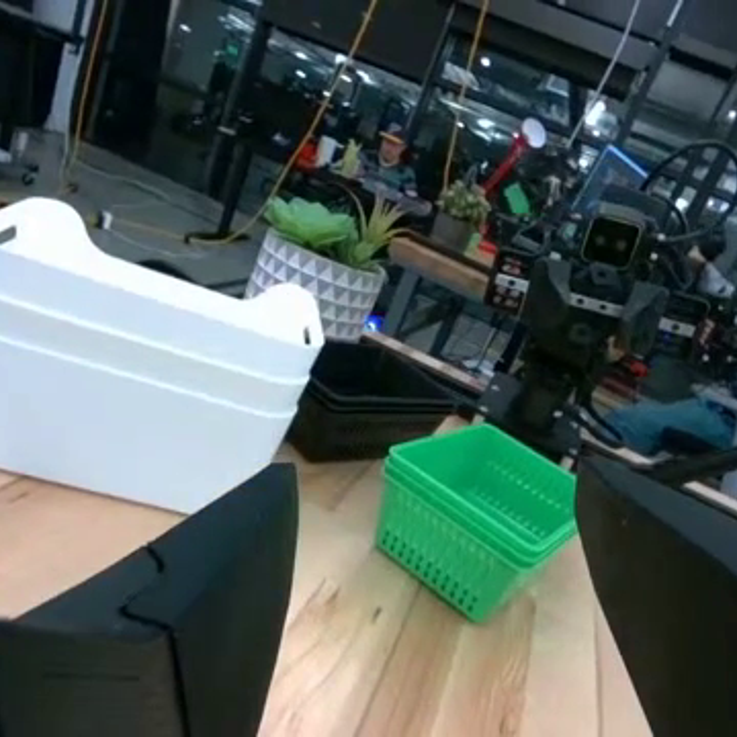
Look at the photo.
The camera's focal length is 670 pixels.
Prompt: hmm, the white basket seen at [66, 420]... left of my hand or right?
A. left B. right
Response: A. left

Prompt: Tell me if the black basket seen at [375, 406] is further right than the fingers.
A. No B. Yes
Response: A. No

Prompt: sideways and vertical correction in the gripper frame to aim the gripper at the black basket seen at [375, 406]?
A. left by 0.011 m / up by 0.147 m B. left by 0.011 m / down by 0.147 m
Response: B. left by 0.011 m / down by 0.147 m

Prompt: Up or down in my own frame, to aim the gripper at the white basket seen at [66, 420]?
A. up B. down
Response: B. down

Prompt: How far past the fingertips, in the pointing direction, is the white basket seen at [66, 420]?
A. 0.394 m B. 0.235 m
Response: B. 0.235 m

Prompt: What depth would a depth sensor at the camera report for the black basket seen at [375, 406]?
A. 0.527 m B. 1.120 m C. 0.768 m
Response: A. 0.527 m

